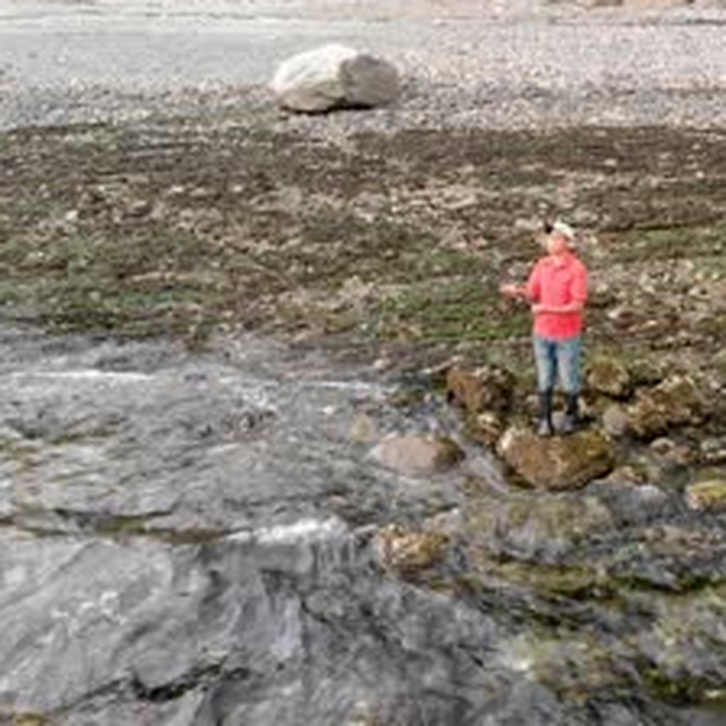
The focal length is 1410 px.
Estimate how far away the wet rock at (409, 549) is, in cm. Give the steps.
Edges: (373, 542), (445, 549)
Physical size ≈ 37.7 cm
Size in the image = √((445 - 373)² + (549 - 542)²) = 72 px
Distance from the camera = focal length × physical size / size in the image = 1410 × 37.7 / 72 = 738.3 cm
